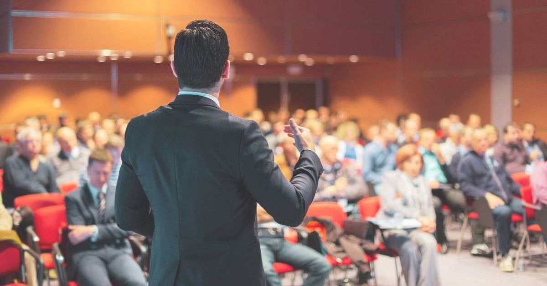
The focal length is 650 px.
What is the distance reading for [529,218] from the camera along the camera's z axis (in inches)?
290

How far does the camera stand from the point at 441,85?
47.2 ft

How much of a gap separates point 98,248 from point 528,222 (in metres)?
4.95

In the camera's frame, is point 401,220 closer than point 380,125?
Yes

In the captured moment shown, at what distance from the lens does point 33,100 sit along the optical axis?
14617 mm

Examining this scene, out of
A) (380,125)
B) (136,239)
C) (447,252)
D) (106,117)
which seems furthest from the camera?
(106,117)

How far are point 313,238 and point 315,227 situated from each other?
0.26 m

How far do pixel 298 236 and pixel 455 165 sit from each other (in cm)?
388

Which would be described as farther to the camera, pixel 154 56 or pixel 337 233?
pixel 154 56

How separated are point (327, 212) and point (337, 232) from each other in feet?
0.96

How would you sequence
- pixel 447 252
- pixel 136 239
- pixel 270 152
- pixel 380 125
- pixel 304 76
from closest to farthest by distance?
pixel 270 152
pixel 136 239
pixel 447 252
pixel 380 125
pixel 304 76

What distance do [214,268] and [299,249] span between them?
3.48 metres

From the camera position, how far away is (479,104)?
1338 centimetres

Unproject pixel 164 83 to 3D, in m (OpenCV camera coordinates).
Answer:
(-2.59, -1.43, 15.58)

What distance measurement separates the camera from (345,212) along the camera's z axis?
6.00 m

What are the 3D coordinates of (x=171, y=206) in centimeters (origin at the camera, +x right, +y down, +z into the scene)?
(-29, 18, 183)

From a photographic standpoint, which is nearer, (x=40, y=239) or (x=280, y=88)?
(x=40, y=239)

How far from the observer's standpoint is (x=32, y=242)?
5.02 metres

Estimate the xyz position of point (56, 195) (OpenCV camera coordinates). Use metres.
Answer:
(-2.00, 0.49, 6.05)

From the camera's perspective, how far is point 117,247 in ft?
15.6

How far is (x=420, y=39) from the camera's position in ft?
48.2

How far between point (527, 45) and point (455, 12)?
202 centimetres

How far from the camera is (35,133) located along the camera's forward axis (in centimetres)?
727
